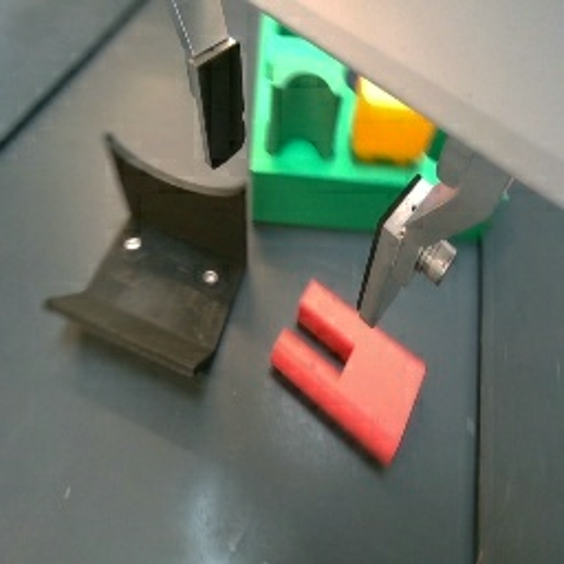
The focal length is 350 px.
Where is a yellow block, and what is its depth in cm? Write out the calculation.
Pixel: (384, 128)
Opposite edges: (356, 114), (418, 155)
Span in the image = √((418 − 356)² + (155 − 114)²) = 74 px
Actual span ≈ 6.2 cm
Distance = focal length × actual span ÷ span in the image = 350 × 6.2 ÷ 74 = 29.3 cm
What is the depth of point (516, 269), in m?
0.29
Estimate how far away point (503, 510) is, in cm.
22.1
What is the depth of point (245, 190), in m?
0.26
